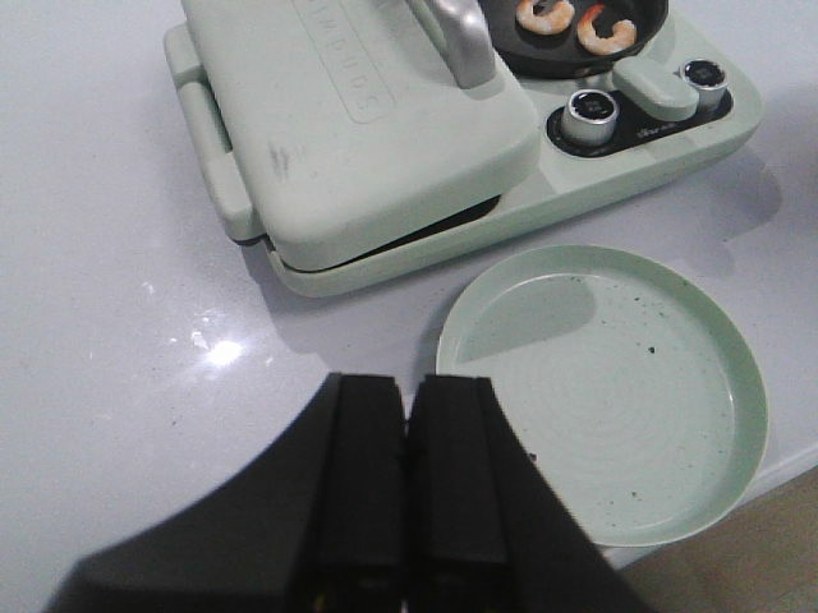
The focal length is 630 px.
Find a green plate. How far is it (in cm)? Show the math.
Pixel: (614, 385)
Endpoints: (503, 260), (733, 506)
Size in pixels = sqrt((733 - 503)**2 + (506 - 260)**2) = 337 px
Real size ~ 18.4 cm
Depth = focal length * real size / size in pixels = 630 * 18.4 / 337 = 34.4 cm
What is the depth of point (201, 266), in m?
0.428
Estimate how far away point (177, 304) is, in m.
0.411
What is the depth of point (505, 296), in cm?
40.8
